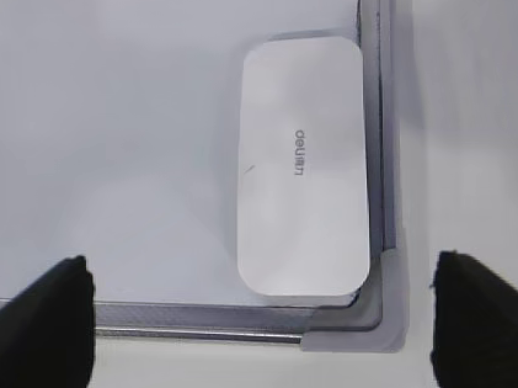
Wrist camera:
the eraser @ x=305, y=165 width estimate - 0.067 metres.
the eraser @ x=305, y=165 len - 0.142 metres.
